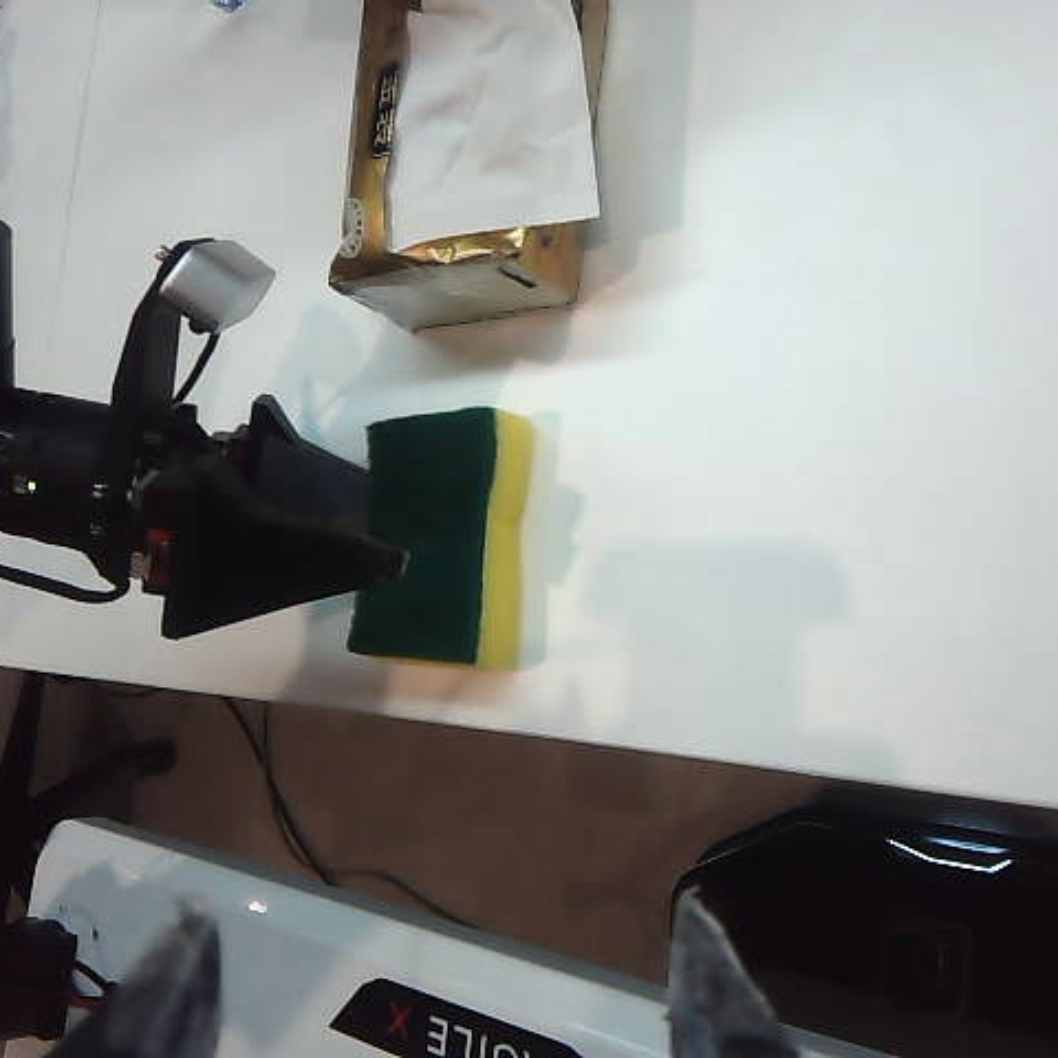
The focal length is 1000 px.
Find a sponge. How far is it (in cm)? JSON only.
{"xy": [450, 472], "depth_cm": 40.5}
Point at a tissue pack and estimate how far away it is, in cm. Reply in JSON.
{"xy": [514, 270], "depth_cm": 38.4}
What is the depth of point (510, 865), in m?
1.334
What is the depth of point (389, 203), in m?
0.397
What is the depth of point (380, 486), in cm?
42.9
